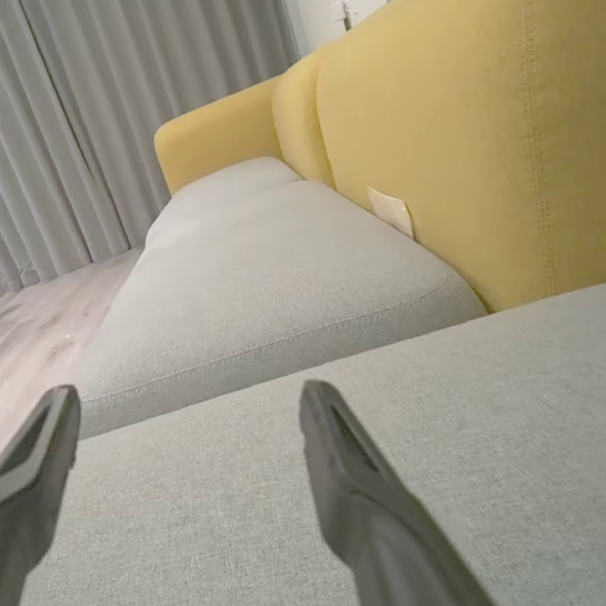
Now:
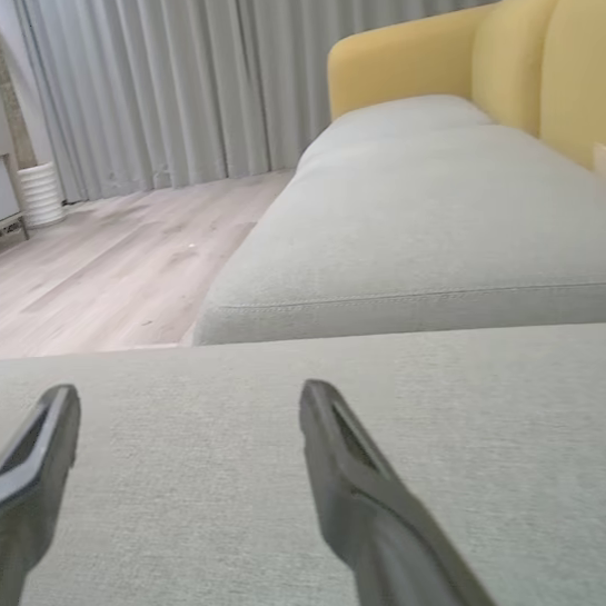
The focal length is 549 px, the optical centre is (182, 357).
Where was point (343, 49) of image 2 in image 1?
[165, 133]
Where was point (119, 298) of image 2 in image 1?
[4, 405]
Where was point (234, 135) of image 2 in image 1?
[88, 223]
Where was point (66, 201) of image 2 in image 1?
out of view
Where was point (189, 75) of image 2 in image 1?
[33, 177]
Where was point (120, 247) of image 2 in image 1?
out of view
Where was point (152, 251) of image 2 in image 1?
[31, 350]
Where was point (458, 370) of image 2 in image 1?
[245, 426]
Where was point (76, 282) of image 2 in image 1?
out of view
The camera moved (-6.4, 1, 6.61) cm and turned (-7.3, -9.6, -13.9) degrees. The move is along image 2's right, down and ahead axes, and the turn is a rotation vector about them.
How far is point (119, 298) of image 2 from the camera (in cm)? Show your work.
Same point in image 1: (4, 405)
Lens distortion: small
Corrected for the turn = (4, 405) rotated by (7.3, 9.6, 13.9) degrees = (103, 303)
Shift in x = 103 - 119 = -16 px
Pixels from centre = 103 - 182 = -79 px
Depth = (focal length · move right - pixels from centre · move ahead) / shift = (549 · (-6.4) - (-79) · 6.61) / (-16) = (-3513.6 - (-522.19)) / (-16) = -2991.41 / (-16) = 187.0 cm
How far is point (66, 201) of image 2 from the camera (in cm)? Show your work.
Same point in image 1: out of view, so can't triangulate
Estimated depth ≈ 417.2 cm
